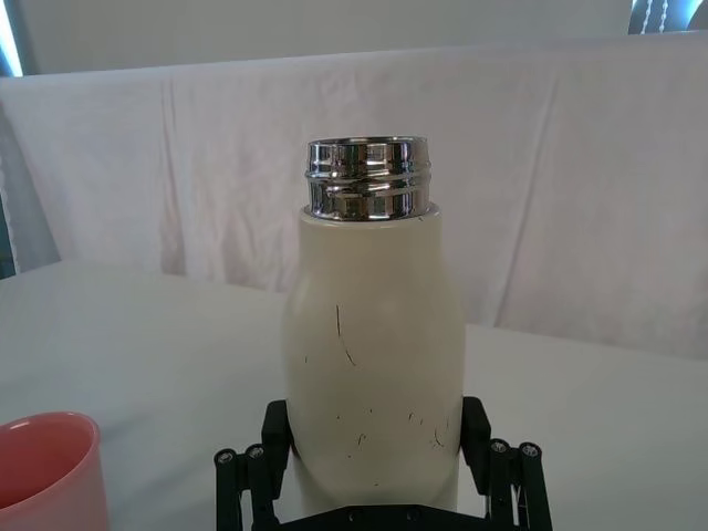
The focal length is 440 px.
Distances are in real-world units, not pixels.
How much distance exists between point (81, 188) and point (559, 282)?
814 millimetres

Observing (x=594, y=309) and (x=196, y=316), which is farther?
(x=196, y=316)

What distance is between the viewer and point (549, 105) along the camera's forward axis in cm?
46.3

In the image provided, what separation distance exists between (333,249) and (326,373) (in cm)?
4.1

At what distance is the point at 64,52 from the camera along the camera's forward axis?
109.3cm

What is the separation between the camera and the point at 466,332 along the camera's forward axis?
1.644 ft

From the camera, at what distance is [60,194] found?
0.818 m

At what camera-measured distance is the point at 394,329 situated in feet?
0.443

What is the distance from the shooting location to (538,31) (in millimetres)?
661

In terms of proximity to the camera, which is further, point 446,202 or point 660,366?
point 446,202

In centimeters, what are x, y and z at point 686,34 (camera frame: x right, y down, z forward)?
(31.3, -22.6, 41.2)

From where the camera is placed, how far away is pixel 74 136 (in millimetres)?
760

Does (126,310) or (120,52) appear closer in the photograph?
(126,310)

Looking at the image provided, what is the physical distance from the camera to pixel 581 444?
0.323 m

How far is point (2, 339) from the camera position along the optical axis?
49.7 centimetres

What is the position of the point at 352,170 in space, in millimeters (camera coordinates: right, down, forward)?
(-2, -30, 128)

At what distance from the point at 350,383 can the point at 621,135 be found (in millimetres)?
448

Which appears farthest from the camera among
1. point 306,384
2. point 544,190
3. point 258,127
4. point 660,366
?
point 258,127

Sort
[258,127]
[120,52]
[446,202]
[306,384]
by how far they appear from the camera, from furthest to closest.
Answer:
1. [120,52]
2. [258,127]
3. [446,202]
4. [306,384]

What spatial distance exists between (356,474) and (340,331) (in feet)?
0.169

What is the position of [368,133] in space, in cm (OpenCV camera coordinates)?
(1.4, -17.5, 54.9)

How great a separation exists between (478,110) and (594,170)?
0.142m

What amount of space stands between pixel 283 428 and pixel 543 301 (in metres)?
0.442
